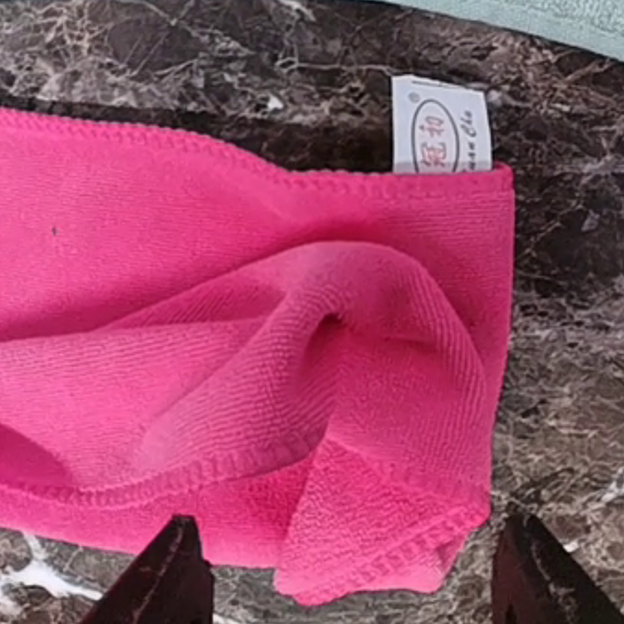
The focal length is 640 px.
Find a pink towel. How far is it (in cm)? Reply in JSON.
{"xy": [147, 373], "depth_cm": 14.4}
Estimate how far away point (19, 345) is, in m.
0.16
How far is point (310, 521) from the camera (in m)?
0.14
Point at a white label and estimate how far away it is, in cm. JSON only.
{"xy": [443, 123], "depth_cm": 16.2}
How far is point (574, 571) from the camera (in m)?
0.07
